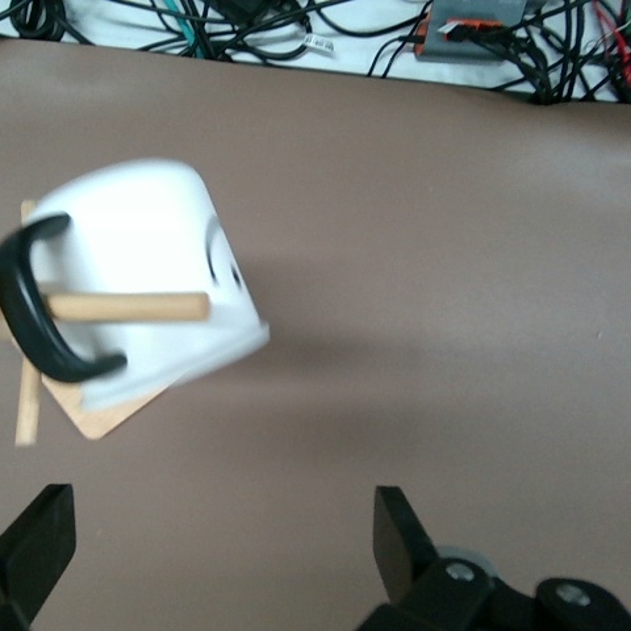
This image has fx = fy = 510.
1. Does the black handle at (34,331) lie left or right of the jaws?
left
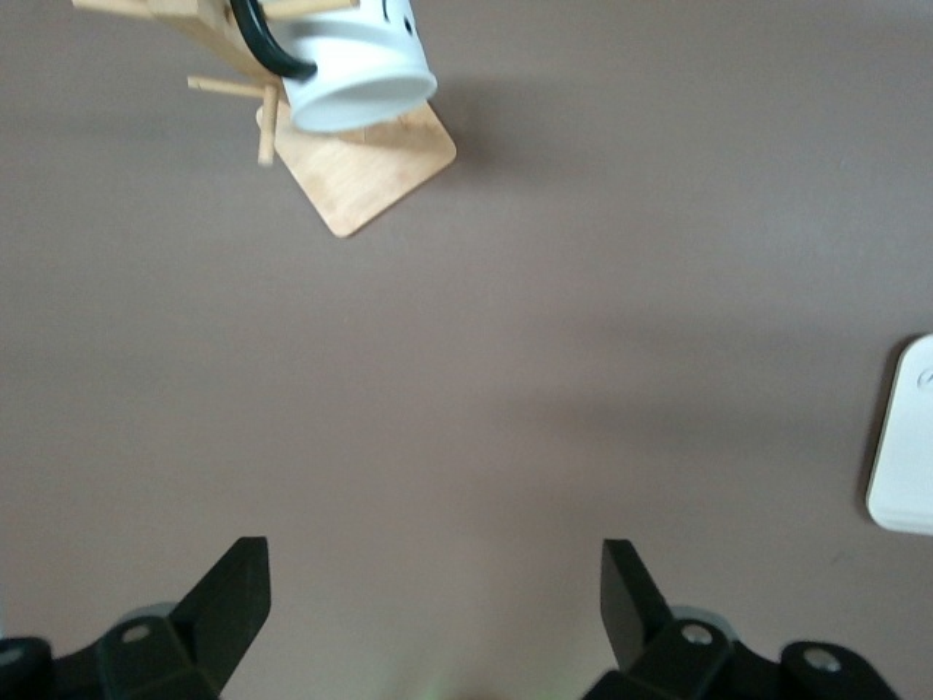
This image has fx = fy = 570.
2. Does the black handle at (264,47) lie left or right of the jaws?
left
